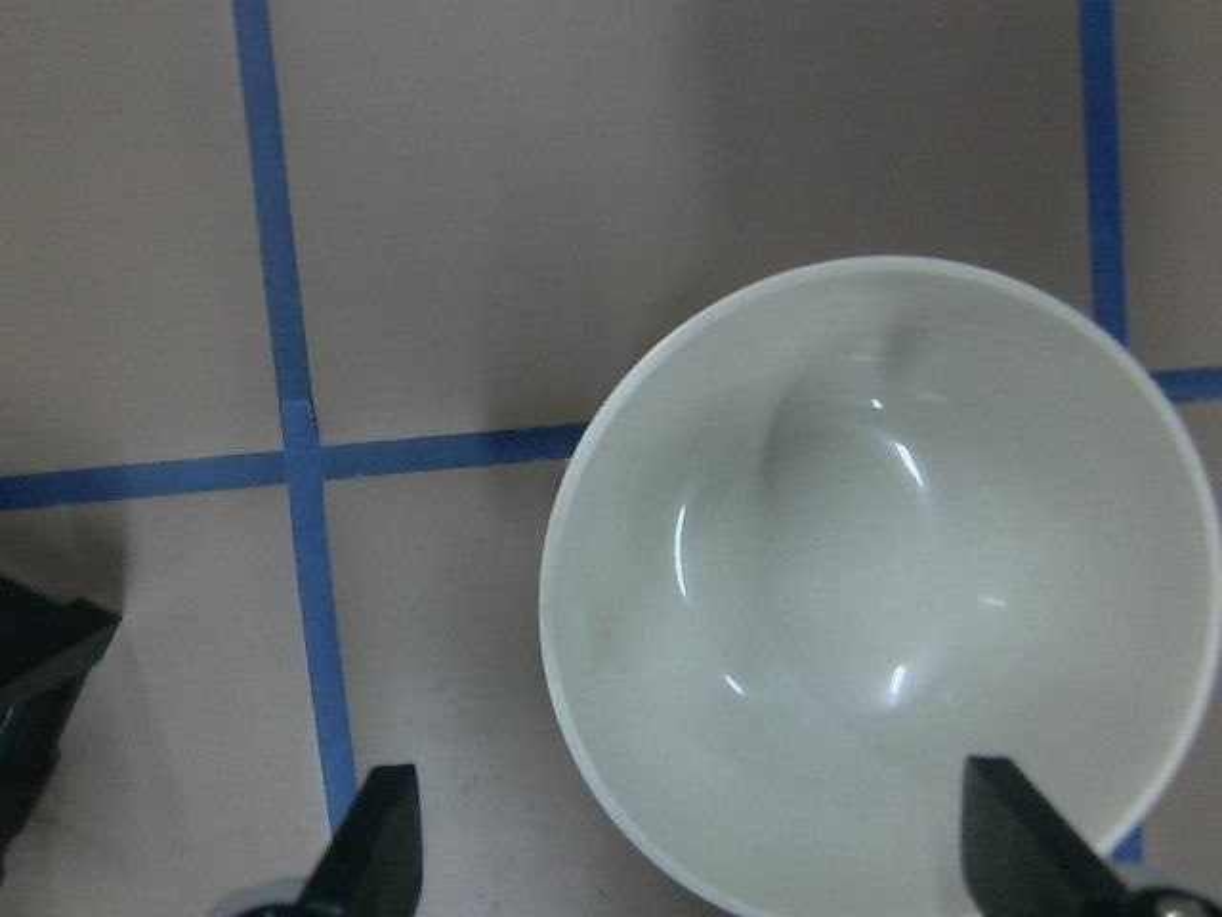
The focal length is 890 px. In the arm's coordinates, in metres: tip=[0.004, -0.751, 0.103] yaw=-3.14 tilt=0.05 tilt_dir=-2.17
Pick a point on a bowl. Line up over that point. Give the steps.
Bowl: at (884, 526)
Spot straight below the gripper: (653, 643)
Offset right in the image ≈ 0.069 m
Offset up in the image ≈ 0.031 m
Image right, in the arm's axes = (cos(yaw), sin(yaw)) = (cos(-3.14), sin(-3.14)) = (-1.000, -0.002)
Image up, in the arm's axes = (-sin(yaw), cos(yaw)) = (0.002, -1.000)
Move = offset right * image right + offset up * image up = 0.069 * (-1.000, -0.002) + 0.031 * (0.002, -1.000) = (-0.069, -0.031) m
Target = tip + move = (0.004, -0.751) + (-0.069, -0.031) = (-0.065, -0.782) m
Length of the move = sqrt((-0.069)^2 + (-0.031)^2) = 0.076 m
Already lined up (within 0.02 m)? 0.076 >= 0.02, so no
